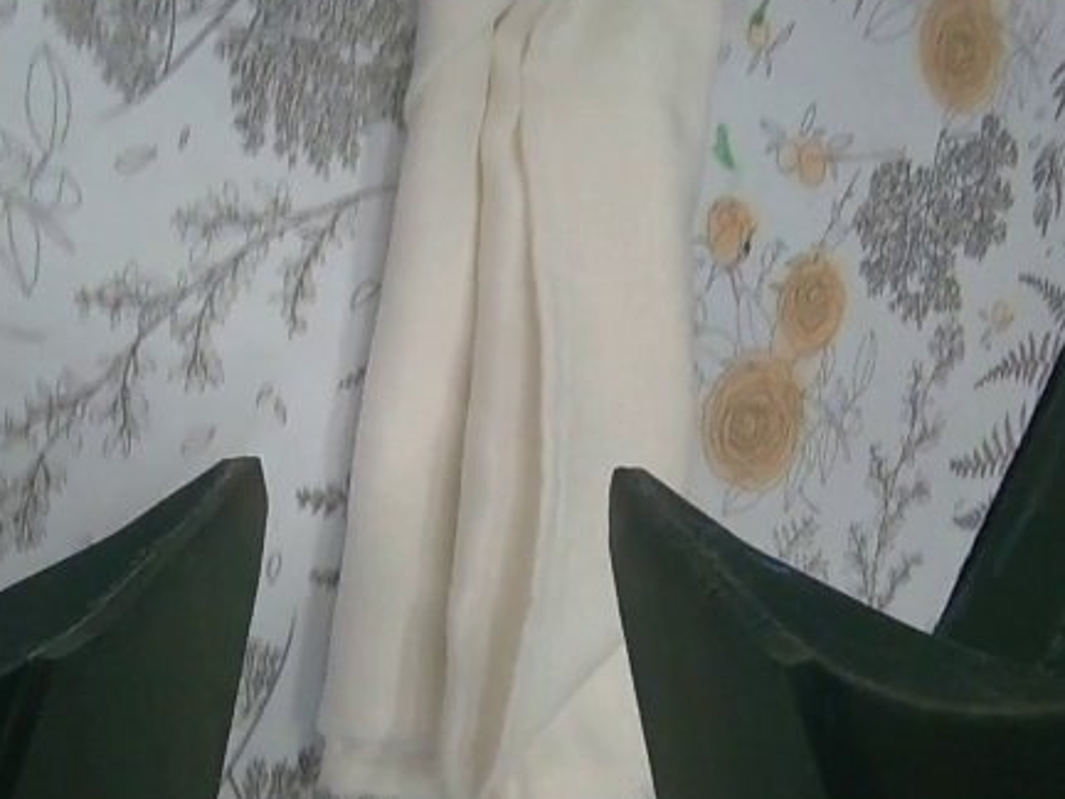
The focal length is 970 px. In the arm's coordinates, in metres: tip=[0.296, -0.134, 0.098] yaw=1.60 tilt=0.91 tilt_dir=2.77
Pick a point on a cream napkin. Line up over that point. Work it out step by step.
Cream napkin: pixel (528, 366)
Spot straight below the gripper: (276, 427)
Gap right in the image ≈ 0.052 m
Gap up in the image ≈ 0.013 m
Image right, in the arm's axes = (cos(yaw), sin(yaw)) = (cos(1.60), sin(1.60)) = (-0.029, 1.000)
Image up, in the arm's axes = (-sin(yaw), cos(yaw)) = (-1.000, -0.029)
Move = gap right × image right + gap up × image up = 0.052 × (-0.029, 1.000) + 0.013 × (-1.000, -0.029) = (-0.015, 0.052) m
New position = tip + move = (0.296, -0.134) + (-0.015, 0.052) = (0.281, -0.082) m
Distance to move = √((-0.015)² + 0.052²) = 0.054 m
Already lined up (within 0.02 m)? 0.054 ≥ 0.02, so no
